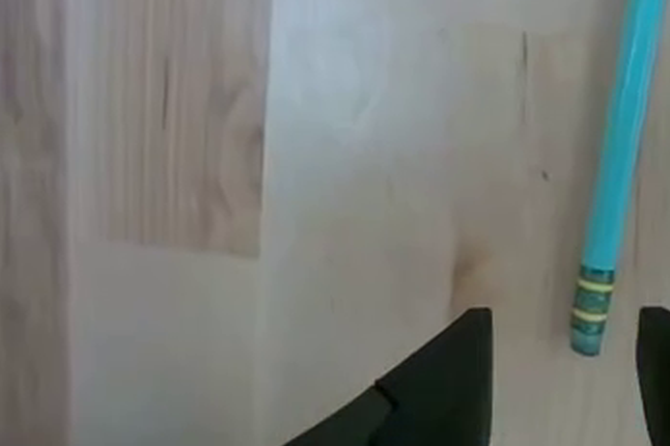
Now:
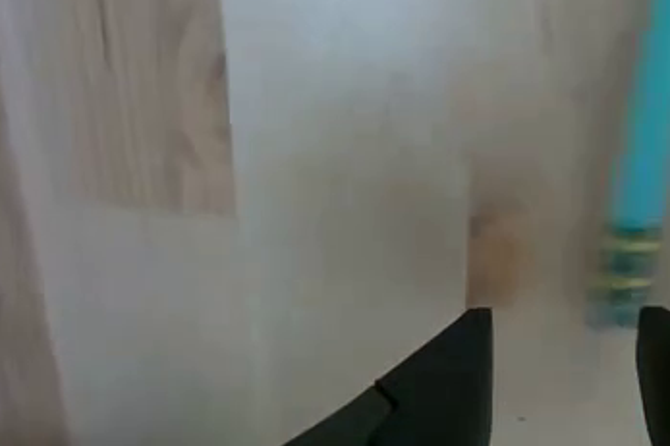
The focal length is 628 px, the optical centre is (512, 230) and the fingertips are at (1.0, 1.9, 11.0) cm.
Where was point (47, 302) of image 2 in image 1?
[71, 320]
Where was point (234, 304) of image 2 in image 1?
[245, 329]
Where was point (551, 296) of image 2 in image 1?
[523, 330]
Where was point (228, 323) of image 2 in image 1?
[237, 345]
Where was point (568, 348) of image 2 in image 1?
[540, 376]
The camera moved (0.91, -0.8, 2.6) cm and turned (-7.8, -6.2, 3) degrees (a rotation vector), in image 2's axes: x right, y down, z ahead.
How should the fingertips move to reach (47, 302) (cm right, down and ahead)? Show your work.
Same point in image 1: (71, 320)
Lens distortion: small
Without the rotation = (71, 320) rotated by (7.8, 6.2, -3) degrees = (173, 250)
Disparity in x = 173 − 47 = 126 px
Pixels from centre = 173 − 512 = -339 px
Depth = (focal length × move right − pixels from centre × move ahead) / disparity = (628 × 0.91 − (-339) × 2.6) / 126 = (571.48 − (-881.4)) / 126 = 1452.88 / 126 = 11.5 cm
Right of the camera = (x − centre x) × depth / focal length = (47 − 512) × 11.5 / 628 = -8.5 cm
Down from the camera = (y − centre y) × depth / focal length = (302 − 230) × 11.5 / 628 = 1.3 cm
From the fingertips = (right, down, depth) − fingertips = (-8.5, 1.3, 11.5) − (1.0, 1.9, 11.0) = (-9.5, -0.6, 0.5) cm
If I closed now, would that point be between the fingertips? no
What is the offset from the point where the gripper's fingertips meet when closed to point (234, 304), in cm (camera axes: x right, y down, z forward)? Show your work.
Same point in image 1: (245, 329)
Lens distortion: small
Without the rotation = (245, 329) rotated by (7.8, 6.2, -3) degrees = (328, 252)
Disparity in x = 328 − 234 = 94 px
Pixels from centre = 328 − 512 = -184 px
Depth = (focal length × move right − pixels from centre × move ahead) / disparity = (628 × 0.91 − (-184) × 2.6) / 94 = (571.48 − (-478.4)) / 94 = 1049.88 / 94 = 11.2 cm
Right of the camera = (x − centre x) × depth / focal length = (234 − 512) × 11.2 / 628 = -5.0 cm
Down from the camera = (y − centre y) × depth / focal length = (304 − 230) × 11.2 / 628 = 1.3 cm
From the fingertips = (right, down, depth) − fingertips = (-5.0, 1.3, 11.2) − (1.0, 1.9, 11.0) = (-6.0, -0.6, 0.2) cm
If I closed now, would that point be between the fingertips? no
